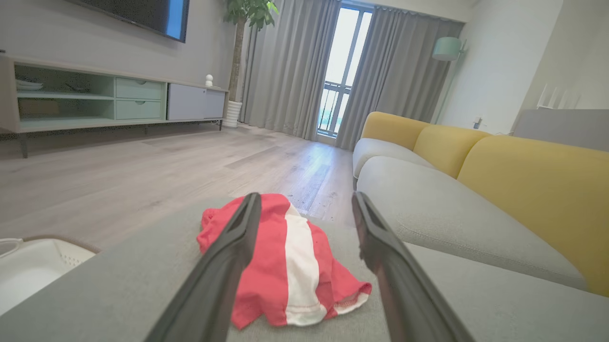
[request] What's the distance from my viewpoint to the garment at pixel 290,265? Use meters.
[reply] Estimated at 0.259 m.
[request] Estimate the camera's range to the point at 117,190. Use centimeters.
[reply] Around 109.1 cm.
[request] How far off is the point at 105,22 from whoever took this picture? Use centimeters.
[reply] 160.8 cm from the camera.
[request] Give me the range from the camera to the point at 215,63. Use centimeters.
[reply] That's 297.5 cm.
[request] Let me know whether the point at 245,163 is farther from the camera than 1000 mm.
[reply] yes
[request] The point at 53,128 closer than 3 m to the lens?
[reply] yes
